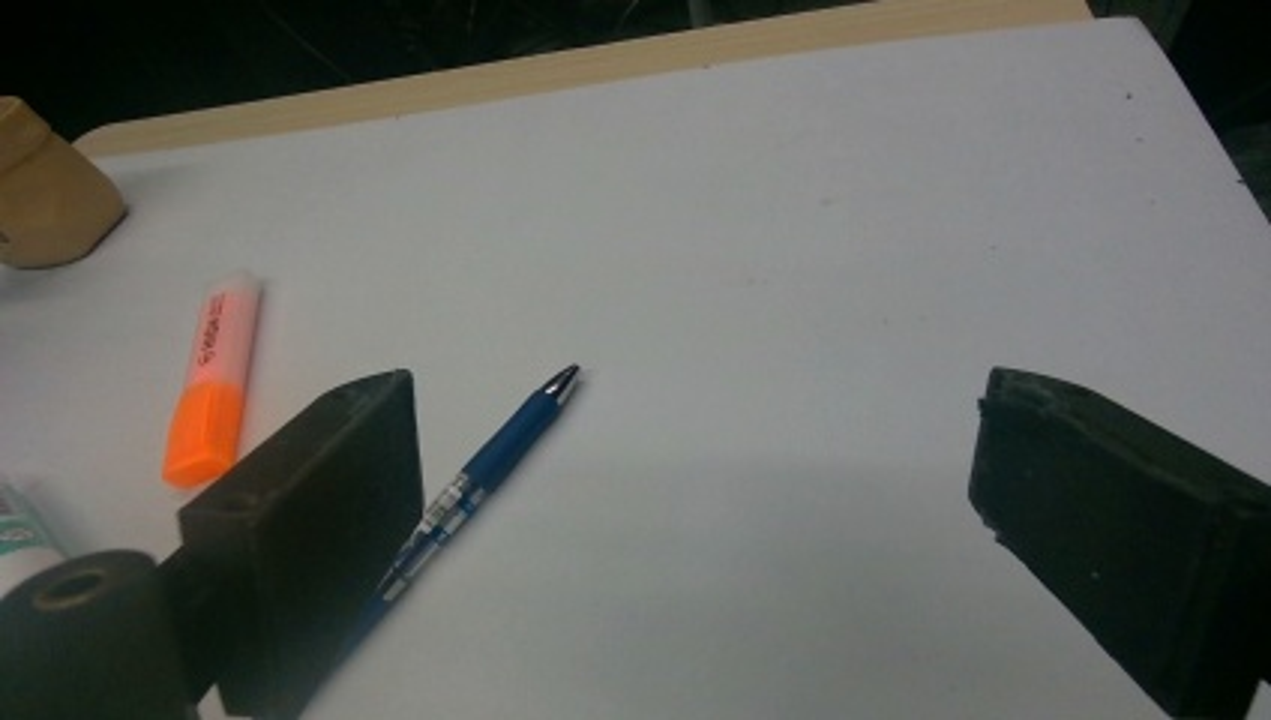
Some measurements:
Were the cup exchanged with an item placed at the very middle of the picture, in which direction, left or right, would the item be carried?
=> left
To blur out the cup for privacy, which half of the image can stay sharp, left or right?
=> right
